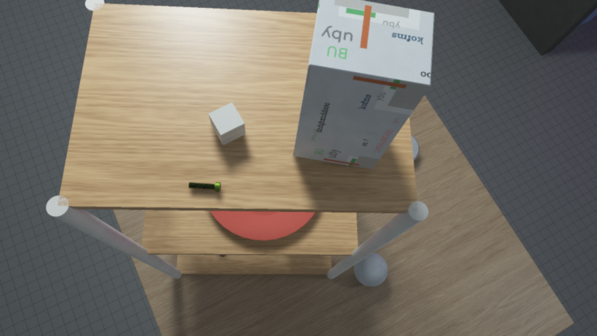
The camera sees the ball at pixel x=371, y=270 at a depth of 92 centimeters.
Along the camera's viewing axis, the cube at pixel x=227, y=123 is 41 centimeters out.
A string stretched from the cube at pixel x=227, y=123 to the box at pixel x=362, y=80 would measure 17 centimeters.
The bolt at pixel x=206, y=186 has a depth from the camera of 41 centimeters.
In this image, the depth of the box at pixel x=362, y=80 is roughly 29 centimeters.
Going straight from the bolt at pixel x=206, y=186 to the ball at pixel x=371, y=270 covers 59 centimeters.
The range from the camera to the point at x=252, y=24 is 48 centimeters.
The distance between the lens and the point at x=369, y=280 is 92 centimeters.
